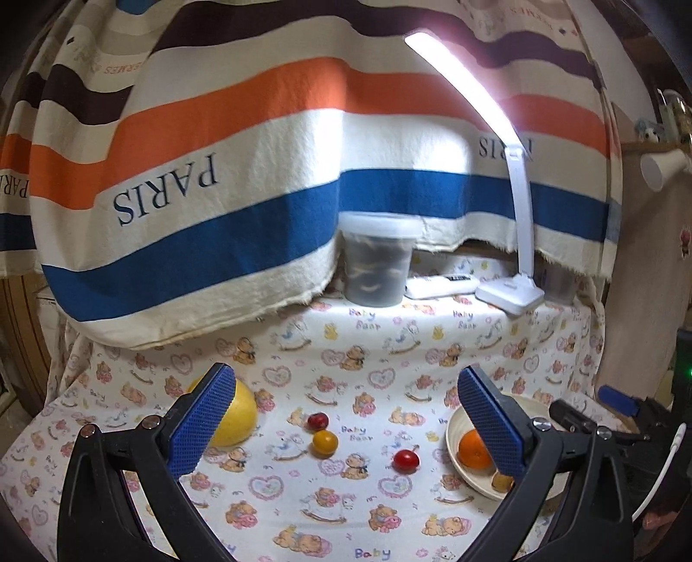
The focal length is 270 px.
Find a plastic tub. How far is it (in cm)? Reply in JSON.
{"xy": [378, 241], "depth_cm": 28.6}
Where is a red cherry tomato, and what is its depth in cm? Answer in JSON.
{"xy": [405, 461], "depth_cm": 23.4}
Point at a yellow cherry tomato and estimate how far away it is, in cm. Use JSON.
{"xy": [325, 442], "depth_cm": 25.3}
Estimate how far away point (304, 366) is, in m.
0.310
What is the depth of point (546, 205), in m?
0.287
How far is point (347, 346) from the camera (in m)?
0.305
